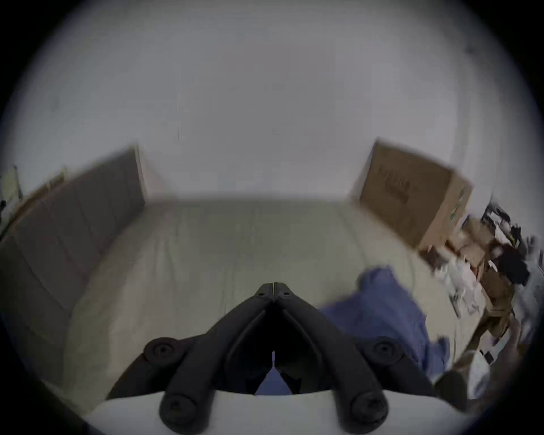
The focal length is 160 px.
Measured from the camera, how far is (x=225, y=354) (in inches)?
1.76

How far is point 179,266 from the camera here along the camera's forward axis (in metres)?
0.44

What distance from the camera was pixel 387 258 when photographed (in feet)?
1.82

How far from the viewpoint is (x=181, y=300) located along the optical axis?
1.146 ft

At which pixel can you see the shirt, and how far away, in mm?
(383, 311), 352 mm

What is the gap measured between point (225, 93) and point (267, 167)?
480 mm

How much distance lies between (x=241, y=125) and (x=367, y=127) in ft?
2.64

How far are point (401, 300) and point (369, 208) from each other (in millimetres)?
675

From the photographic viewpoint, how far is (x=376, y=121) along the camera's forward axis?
0.81 metres

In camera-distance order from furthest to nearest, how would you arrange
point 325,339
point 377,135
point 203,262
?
point 377,135
point 203,262
point 325,339

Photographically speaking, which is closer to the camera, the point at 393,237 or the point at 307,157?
the point at 393,237

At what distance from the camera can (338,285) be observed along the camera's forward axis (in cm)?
44.5

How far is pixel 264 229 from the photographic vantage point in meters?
0.65

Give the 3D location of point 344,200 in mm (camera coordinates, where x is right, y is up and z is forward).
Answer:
(466, 114, 976)

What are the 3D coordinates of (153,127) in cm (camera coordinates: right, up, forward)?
(-65.2, 50.2, 63.2)

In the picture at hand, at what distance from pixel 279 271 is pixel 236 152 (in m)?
0.67

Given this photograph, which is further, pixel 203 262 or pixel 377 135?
pixel 377 135

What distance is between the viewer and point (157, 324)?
0.905 feet
